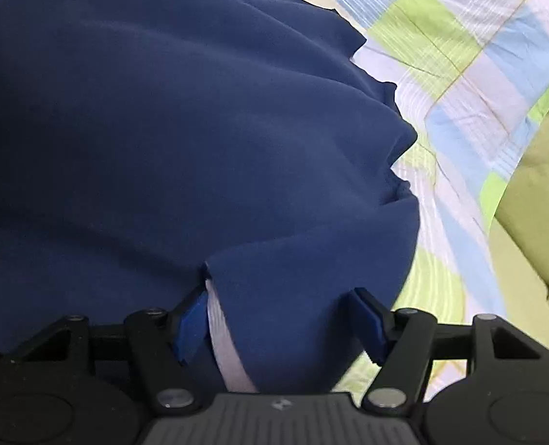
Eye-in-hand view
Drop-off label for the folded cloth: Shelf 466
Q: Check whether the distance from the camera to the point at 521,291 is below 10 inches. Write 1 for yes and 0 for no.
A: 0
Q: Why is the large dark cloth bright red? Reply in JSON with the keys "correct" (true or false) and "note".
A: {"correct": false, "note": "The large dark cloth is navy blue, not bright red."}
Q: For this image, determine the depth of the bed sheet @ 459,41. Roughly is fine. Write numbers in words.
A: twenty inches
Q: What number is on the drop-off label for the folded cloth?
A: Shelf 466
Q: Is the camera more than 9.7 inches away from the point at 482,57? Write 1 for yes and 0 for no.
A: 1
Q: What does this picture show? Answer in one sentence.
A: A black gripper is over a rumpled navy blue cloth lying on a patchwork-patterned fabric in pale green, blue and white.
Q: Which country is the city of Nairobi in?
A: Kenya
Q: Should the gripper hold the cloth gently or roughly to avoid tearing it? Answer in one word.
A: Gently
